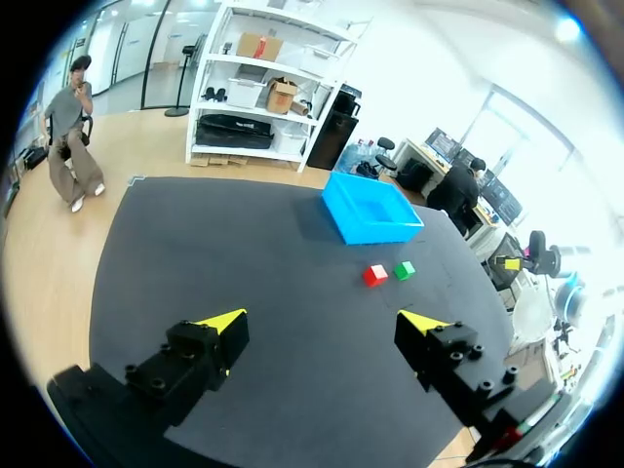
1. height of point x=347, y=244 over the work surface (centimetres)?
0.0
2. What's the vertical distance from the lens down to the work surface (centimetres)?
26.2
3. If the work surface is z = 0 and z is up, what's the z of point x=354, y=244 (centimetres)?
0.0
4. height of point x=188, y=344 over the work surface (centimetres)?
17.4
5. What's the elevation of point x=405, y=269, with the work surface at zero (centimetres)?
2.5
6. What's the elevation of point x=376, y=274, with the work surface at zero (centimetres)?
2.3
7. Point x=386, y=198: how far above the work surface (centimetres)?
3.0
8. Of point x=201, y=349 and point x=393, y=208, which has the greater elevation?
point x=201, y=349
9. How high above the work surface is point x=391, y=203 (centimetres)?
3.3
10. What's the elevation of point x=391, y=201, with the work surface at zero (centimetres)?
3.7
